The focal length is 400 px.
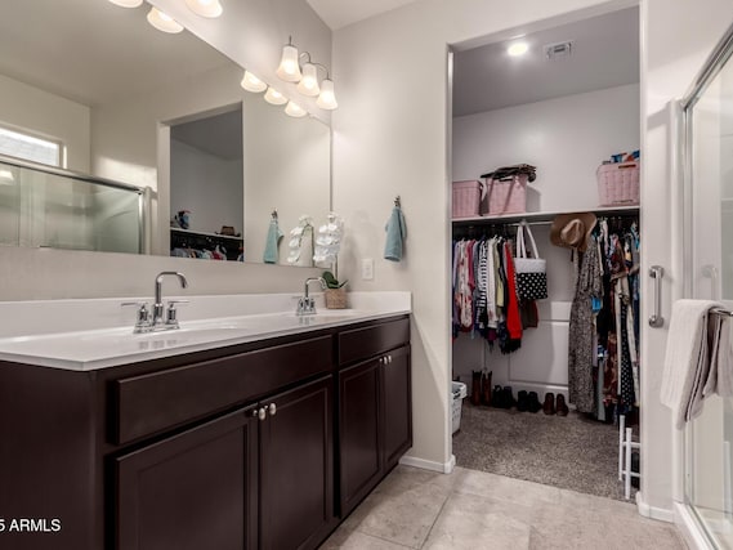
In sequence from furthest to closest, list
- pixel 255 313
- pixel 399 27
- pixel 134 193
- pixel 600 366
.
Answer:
pixel 600 366
pixel 399 27
pixel 255 313
pixel 134 193

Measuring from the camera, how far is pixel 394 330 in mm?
2082

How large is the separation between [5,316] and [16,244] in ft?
0.70

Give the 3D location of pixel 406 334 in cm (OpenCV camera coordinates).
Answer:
(23, 33, 222)

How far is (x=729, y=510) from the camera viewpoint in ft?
4.49

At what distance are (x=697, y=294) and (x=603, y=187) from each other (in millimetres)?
1402

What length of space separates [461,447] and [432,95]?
2125 mm

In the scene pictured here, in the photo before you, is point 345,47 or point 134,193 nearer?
point 134,193

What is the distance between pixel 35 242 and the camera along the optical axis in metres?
1.22

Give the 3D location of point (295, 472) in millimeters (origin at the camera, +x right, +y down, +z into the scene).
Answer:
(-236, 663, 1343)

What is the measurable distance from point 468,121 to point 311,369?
305 centimetres

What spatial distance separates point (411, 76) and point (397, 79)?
0.09 metres

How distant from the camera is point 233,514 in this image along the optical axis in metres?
1.11

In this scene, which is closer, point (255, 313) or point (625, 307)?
point (255, 313)

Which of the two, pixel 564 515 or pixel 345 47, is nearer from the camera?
pixel 564 515

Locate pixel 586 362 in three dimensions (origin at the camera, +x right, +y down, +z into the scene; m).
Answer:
(1.63, 0.65, 2.86)

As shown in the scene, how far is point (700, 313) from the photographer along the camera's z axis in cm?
124

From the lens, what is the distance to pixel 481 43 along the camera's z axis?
2172 mm

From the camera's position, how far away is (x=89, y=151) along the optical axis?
134 cm

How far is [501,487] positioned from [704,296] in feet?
4.17

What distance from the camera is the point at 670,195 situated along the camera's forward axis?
170 centimetres

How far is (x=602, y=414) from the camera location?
9.38ft

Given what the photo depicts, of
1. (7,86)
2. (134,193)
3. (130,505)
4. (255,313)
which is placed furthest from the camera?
(255,313)
